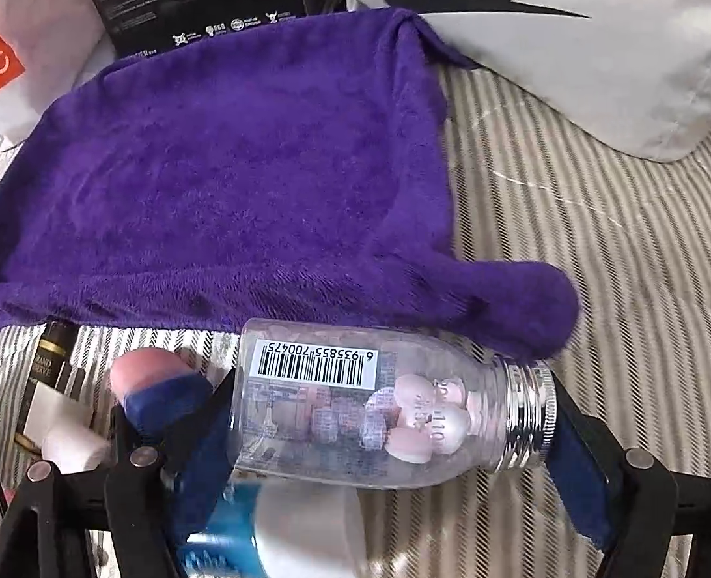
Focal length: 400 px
depth at the spot at pixel x=426, y=116 (centimetres)	15.9
3D dist the spot at pixel x=99, y=8 to the spot at pixel x=160, y=287 (centimetres)	34.3
the spot at pixel x=99, y=8 camera range (centimetres)	25.8
